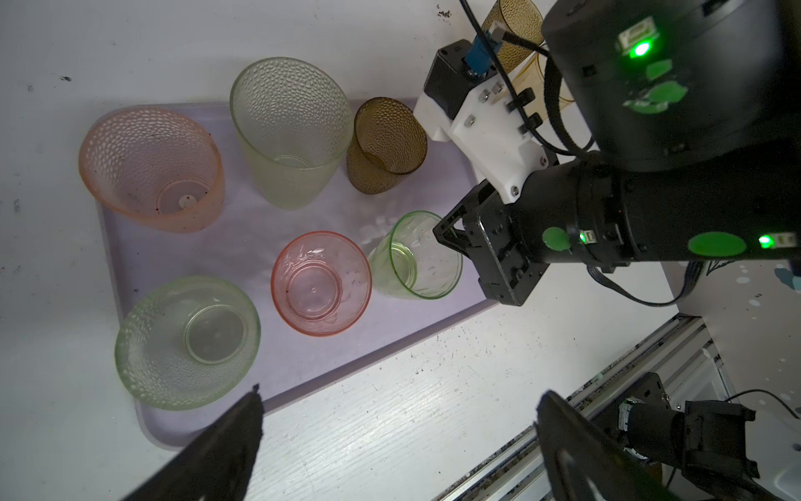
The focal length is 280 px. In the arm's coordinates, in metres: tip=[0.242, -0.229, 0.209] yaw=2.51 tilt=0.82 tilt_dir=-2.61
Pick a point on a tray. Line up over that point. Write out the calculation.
Tray: at (235, 249)
Going straight down, the gripper lands at: (313, 356)
Gap right in the picture ≈ -0.078 m
Gap up in the picture ≈ 0.090 m
Picture right, in the arm's axes = (cos(yaw), sin(yaw)) = (cos(2.51), sin(2.51)) = (-0.807, 0.590)
Picture up, in the arm's axes = (-sin(yaw), cos(yaw)) = (-0.590, -0.807)
Move = gap right * picture right + gap up * picture up = -0.078 * (-0.807, 0.590) + 0.090 * (-0.590, -0.807) = (0.010, -0.119) m
Goal = tip + move = (0.242, -0.229) + (0.010, -0.119) = (0.252, -0.348) m
Length of the move = sqrt(0.010^2 + (-0.119)^2) = 0.119 m
Lined up before moving (within 0.02 m)? 0.119 >= 0.02, so no
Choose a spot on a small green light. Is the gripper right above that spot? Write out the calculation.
Small green light: at (643, 47)
Going straight down, the gripper lands at: (313, 356)
Gap right in the picture ≈ 0.045 m
Gap up in the picture ≈ 0.092 m
Picture right, in the arm's axes = (cos(yaw), sin(yaw)) = (cos(2.51), sin(2.51)) = (-0.807, 0.590)
Picture up, in the arm's axes = (-sin(yaw), cos(yaw)) = (-0.590, -0.807)
Move = gap right * picture right + gap up * picture up = 0.045 * (-0.807, 0.590) + 0.092 * (-0.590, -0.807) = (-0.091, -0.048) m
Goal = tip + move = (0.242, -0.229) + (-0.091, -0.048) = (0.151, -0.277) m
Length of the move = sqrt((-0.091)^2 + (-0.048)^2) = 0.103 m
Lined up (within 0.02 m)? 0.103 >= 0.02, so no
